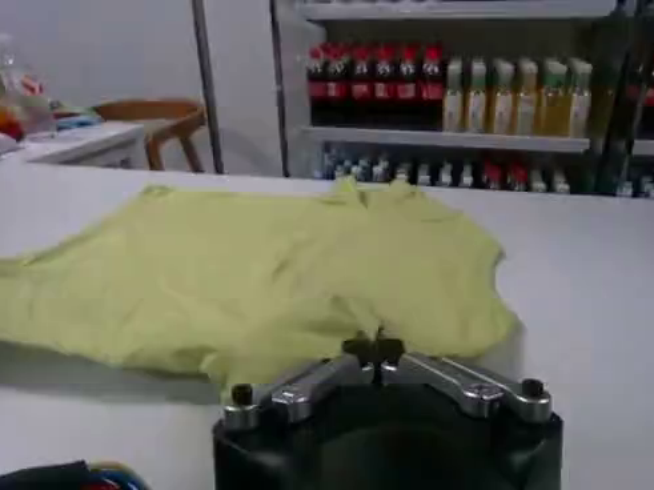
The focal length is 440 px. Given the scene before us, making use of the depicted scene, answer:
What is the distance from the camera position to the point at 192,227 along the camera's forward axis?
0.58m

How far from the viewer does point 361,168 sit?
1.49 meters

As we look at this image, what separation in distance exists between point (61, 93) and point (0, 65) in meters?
1.56

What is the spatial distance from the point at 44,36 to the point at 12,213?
213.6 cm

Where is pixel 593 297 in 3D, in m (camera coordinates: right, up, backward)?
(0.256, -0.050, -0.402)

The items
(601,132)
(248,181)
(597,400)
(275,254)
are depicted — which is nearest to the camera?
(597,400)

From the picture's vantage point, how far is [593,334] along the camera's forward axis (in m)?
0.35

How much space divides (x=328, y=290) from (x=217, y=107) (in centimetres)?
195.4

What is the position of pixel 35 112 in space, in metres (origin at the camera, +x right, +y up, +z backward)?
(-0.685, 0.312, -1.095)

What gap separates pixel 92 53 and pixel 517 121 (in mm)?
2060

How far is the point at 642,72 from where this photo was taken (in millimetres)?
1051

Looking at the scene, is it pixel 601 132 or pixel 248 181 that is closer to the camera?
pixel 248 181

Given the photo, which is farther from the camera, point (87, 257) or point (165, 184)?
point (165, 184)

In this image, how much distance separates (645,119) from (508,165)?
39.8 centimetres

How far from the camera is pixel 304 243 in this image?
20.60 inches

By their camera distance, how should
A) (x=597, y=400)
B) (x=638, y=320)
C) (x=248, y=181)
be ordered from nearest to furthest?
(x=597, y=400)
(x=638, y=320)
(x=248, y=181)

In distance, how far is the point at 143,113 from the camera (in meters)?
1.99

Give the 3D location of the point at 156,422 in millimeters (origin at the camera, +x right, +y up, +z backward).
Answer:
(-113, -118, -299)

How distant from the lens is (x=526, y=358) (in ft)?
1.09

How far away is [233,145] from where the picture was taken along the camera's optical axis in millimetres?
2229

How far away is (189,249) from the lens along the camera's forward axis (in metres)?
0.52

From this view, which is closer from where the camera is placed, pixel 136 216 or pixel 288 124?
pixel 136 216

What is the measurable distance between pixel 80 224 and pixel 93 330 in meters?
0.29
